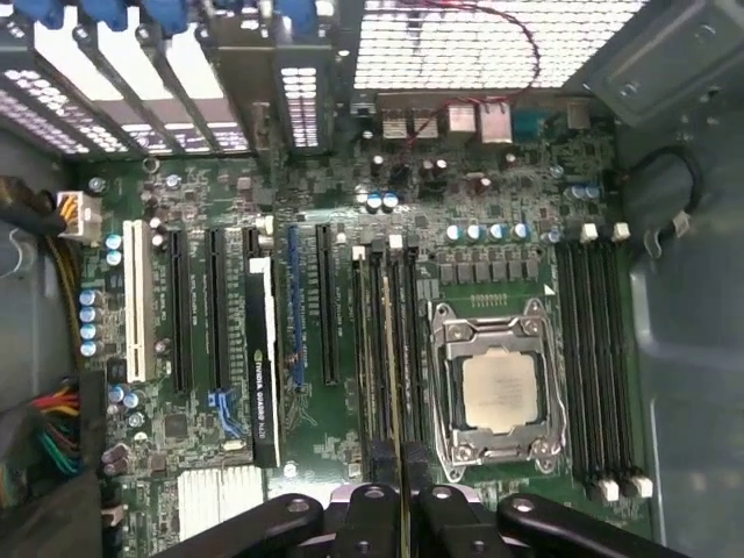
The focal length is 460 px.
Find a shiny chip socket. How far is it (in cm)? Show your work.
Location: (500, 390)
Endpoints: (495, 318), (501, 462)
Size in pixels = √((501 - 495)² + (462 - 318)²) = 144 px
Actual size ≈ 8.2 cm
Distance = focal length × actual size / size in pixels = 460 × 8.2 / 144 = 26.2 cm
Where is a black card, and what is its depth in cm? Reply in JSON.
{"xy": [264, 362], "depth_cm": 19.1}
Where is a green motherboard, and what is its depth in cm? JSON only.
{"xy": [465, 198], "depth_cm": 27.6}
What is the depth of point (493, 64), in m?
0.22
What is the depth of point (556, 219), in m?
0.28
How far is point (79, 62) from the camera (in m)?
0.17
